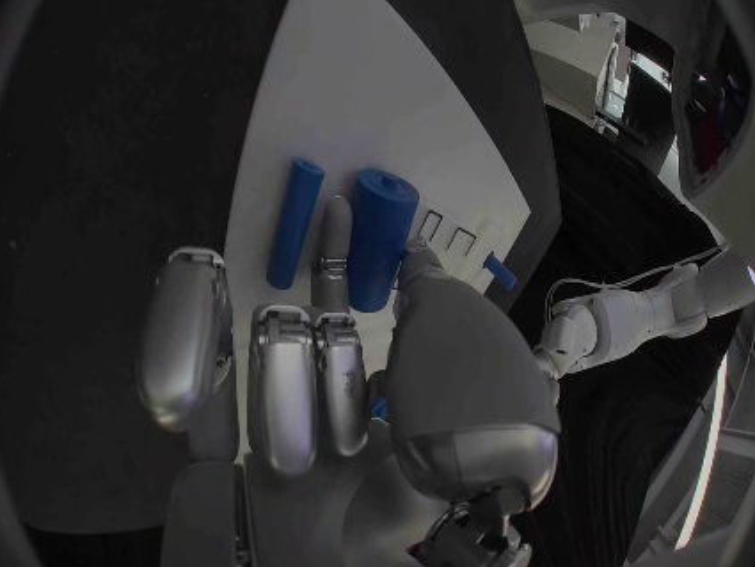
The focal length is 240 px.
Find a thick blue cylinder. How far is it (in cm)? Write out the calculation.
Pixel: (377, 230)
Opposite edges: (351, 240), (406, 241)
Apparent size = sqrt((406 - 351)^2 + (241 - 240)^2) = 55 px
Actual size ≈ 2.8 cm
Distance from the camera = focal length * actual size / apparent size = 240 * 2.8 / 55 = 12.2 cm
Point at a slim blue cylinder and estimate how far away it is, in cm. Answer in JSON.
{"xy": [294, 223], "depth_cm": 10.1}
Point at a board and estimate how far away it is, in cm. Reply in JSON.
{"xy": [308, 91], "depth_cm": 8.7}
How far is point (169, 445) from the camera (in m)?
0.154
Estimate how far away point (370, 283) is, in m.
0.129
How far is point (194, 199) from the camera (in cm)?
8.5
